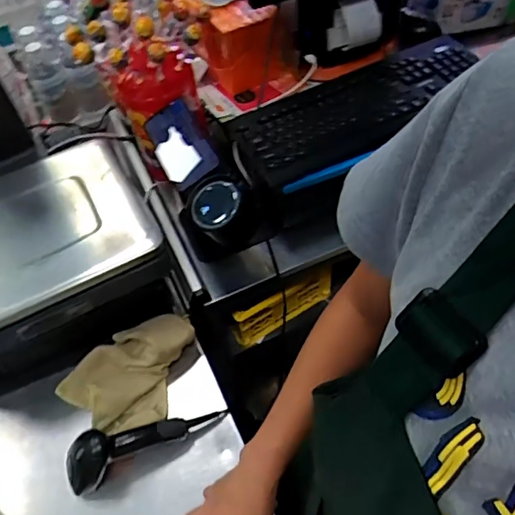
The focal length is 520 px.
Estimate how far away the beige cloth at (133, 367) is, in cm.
74.0
